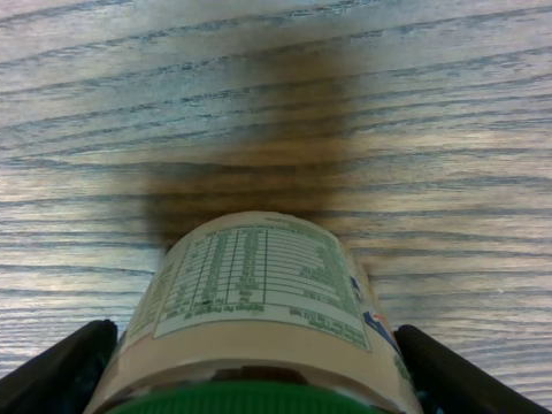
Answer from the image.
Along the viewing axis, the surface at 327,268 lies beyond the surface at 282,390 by 3 cm.
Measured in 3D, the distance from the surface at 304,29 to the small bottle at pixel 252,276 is 6 cm.
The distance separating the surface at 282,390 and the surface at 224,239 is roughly 4 cm.
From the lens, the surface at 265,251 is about 9 cm away.
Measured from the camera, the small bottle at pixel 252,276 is 8 cm away.
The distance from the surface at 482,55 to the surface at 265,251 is 7 cm.
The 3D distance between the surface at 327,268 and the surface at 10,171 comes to 9 cm.
